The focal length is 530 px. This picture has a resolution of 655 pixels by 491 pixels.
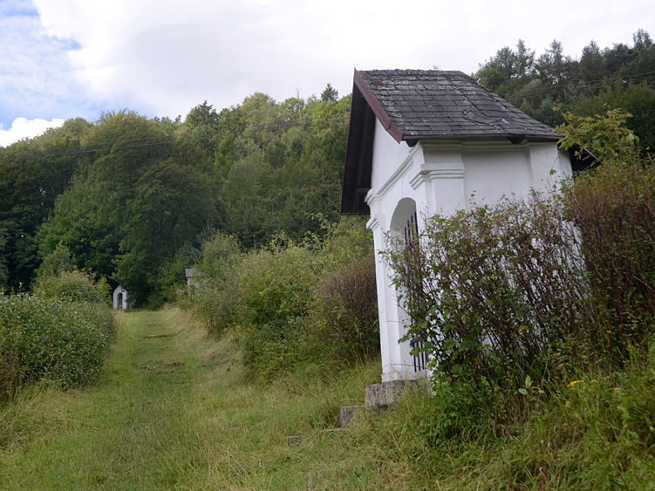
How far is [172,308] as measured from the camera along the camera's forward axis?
36.9 meters

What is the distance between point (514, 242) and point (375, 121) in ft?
15.1

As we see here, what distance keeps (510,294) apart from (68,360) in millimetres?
9523

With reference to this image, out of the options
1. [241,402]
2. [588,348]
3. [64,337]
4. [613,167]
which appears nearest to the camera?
[588,348]

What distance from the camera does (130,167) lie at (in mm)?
44091

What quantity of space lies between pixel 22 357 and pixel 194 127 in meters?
52.3

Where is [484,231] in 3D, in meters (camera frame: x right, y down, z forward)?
(1.40, -0.12, 4.80)

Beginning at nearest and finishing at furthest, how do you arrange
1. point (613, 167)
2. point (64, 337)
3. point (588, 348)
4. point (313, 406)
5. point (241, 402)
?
point (588, 348) → point (613, 167) → point (313, 406) → point (241, 402) → point (64, 337)

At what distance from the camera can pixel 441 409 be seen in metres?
4.67

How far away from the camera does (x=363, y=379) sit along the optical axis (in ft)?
26.6

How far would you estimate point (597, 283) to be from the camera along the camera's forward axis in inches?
170

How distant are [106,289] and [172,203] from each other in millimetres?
13964

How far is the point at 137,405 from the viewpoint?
32.0 feet

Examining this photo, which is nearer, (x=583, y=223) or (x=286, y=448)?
(x=583, y=223)

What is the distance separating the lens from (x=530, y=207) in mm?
5489

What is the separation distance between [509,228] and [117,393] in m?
9.15

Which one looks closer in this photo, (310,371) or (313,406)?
(313,406)

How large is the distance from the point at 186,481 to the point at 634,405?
438 cm

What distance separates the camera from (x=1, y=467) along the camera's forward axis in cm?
629

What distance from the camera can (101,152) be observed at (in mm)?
46936

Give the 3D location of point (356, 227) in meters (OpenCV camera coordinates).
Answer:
(1.11, -0.71, 20.74)

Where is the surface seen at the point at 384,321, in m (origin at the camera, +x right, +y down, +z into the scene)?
(0.87, 1.17, 8.23)

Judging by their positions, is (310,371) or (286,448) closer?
(286,448)
